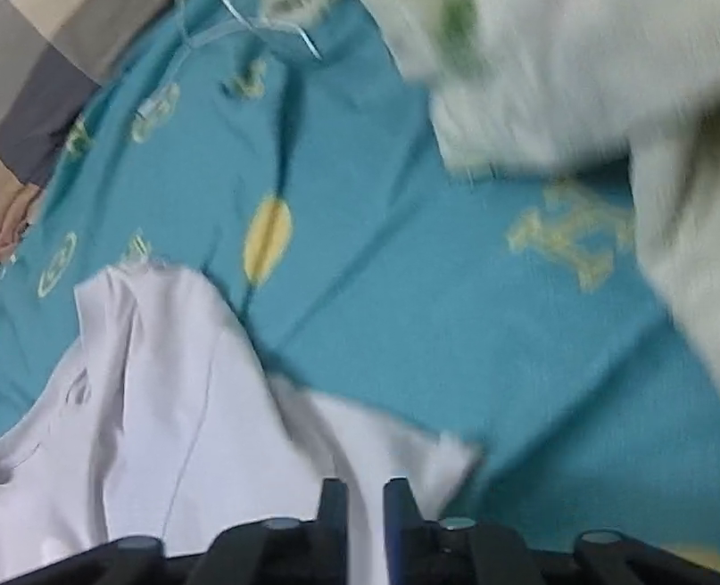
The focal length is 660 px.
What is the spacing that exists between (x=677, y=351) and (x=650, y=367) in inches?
0.41

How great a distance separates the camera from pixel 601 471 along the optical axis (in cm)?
18.9

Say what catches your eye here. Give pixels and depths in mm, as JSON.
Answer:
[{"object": "white shirt", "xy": [185, 424], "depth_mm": 306}]

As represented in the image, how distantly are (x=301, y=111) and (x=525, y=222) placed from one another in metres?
0.224

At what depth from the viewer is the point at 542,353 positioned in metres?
0.228

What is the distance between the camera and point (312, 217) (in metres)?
0.360

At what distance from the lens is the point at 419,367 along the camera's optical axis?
0.848ft

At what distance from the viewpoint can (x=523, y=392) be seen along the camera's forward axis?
0.223 metres

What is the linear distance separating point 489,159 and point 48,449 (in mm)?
305

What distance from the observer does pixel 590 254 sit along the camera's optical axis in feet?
0.797

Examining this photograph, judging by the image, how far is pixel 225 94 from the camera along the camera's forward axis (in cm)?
53.0

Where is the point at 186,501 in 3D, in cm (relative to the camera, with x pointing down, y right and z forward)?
(9.0, -7.6, 27.2)

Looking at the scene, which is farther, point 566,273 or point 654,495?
point 566,273

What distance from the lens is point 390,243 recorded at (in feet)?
1.017

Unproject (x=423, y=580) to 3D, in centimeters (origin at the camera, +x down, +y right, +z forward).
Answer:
(4.2, 0.9, 9.1)

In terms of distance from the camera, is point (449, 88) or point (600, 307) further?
point (449, 88)

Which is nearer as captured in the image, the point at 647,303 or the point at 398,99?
the point at 647,303

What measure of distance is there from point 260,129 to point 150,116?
28.0 cm
